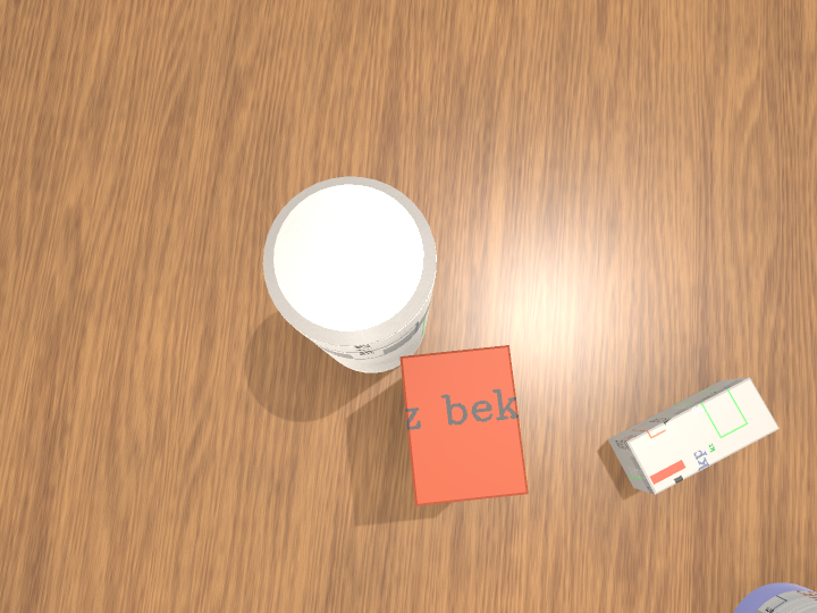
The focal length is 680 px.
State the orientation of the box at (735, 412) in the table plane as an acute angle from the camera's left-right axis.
Roughly 27 degrees.
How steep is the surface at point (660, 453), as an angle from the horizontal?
Roughly 0 degrees.
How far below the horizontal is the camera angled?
Roughly 81 degrees.
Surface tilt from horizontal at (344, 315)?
Roughly 0 degrees.
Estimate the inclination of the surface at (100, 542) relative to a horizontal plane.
Roughly 0 degrees.
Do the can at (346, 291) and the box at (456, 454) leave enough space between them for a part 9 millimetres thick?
No.
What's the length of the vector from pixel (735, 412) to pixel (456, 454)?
Roughly 153 millimetres.
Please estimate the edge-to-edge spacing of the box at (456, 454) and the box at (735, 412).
Roughly 58 millimetres.
